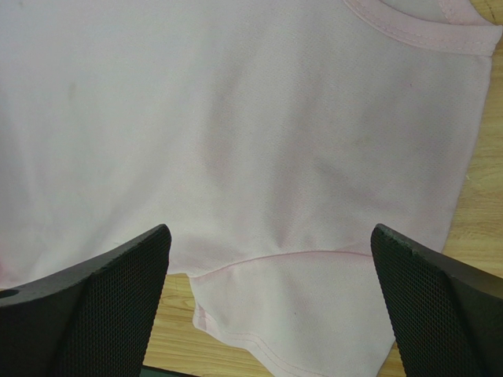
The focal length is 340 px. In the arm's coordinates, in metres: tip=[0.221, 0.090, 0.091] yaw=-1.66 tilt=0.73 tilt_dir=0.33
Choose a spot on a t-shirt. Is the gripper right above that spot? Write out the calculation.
T-shirt: pixel (251, 122)
Where the gripper would land: (317, 185)
Error right in the image ≈ -0.048 m
Error up in the image ≈ 0.041 m
Image right, in the arm's axes = (cos(yaw), sin(yaw)) = (cos(-1.66), sin(-1.66)) = (-0.089, -0.996)
Image up, in the arm's axes = (-sin(yaw), cos(yaw)) = (0.996, -0.089)
Move = error right · image right + error up · image up = -0.048 · (-0.089, -0.996) + 0.041 · (0.996, -0.089) = (0.045, 0.044) m
Goal = tip + move = (0.221, 0.090) + (0.045, 0.044) = (0.266, 0.134) m
Distance to move = √(0.045² + 0.044²) = 0.063 m
Lined up (within 0.02 m)? 0.063 ≥ 0.02, so no
